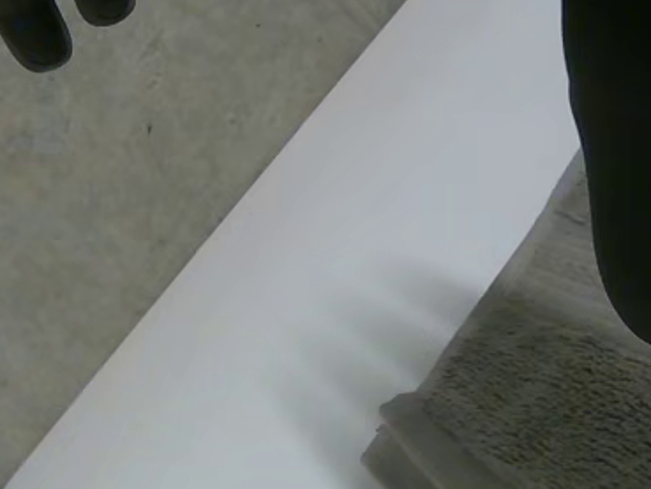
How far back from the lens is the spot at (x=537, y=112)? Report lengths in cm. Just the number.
36.3

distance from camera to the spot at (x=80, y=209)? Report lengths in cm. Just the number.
56.5

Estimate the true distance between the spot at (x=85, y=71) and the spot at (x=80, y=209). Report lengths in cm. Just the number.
11.2

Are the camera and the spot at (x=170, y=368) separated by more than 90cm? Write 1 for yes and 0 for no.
0

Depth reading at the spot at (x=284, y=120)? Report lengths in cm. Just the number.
62.0

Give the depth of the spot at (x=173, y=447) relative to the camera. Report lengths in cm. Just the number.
40.3

